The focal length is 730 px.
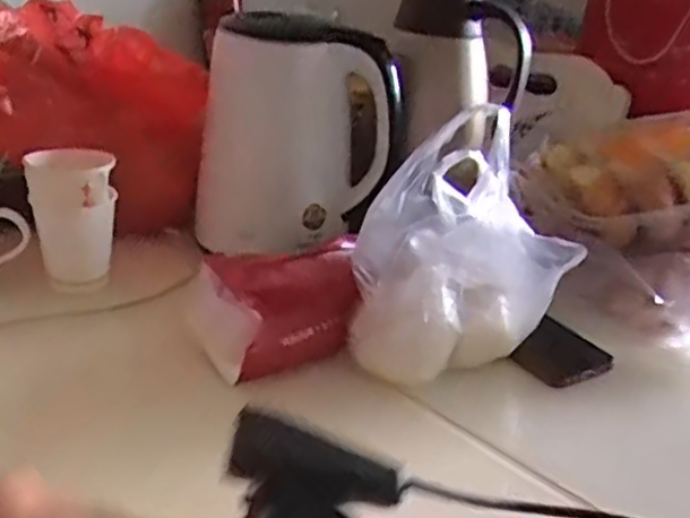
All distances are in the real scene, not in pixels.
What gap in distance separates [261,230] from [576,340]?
1.018ft

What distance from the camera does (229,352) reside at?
0.548 metres

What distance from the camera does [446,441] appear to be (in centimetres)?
52.8

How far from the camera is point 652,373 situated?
0.666 m

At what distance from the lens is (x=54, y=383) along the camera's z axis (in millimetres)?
671

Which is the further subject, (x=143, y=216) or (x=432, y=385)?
(x=143, y=216)

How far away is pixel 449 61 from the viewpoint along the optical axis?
0.734m

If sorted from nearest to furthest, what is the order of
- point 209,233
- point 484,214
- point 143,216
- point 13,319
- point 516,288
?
point 484,214
point 516,288
point 13,319
point 209,233
point 143,216

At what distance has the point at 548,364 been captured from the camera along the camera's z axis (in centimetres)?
68.8

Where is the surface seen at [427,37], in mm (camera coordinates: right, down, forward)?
(85, -229, 756)

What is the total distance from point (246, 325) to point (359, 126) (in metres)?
0.275

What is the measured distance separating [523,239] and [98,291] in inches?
15.12

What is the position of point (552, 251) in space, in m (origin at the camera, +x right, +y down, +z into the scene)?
(0.148, -0.005, 0.522)

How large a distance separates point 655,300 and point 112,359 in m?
0.505

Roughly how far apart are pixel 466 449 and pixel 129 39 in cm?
55.6

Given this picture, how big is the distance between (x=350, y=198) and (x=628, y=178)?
1.055ft

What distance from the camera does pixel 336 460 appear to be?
0.285 m

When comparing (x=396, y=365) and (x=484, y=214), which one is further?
(x=396, y=365)

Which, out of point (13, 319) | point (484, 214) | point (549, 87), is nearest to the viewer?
point (484, 214)

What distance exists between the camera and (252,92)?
65.0cm

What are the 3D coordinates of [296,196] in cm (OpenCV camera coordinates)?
(-4.7, -6.1, 71.0)

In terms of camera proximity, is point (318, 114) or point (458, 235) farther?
point (318, 114)

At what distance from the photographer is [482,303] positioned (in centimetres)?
57.2
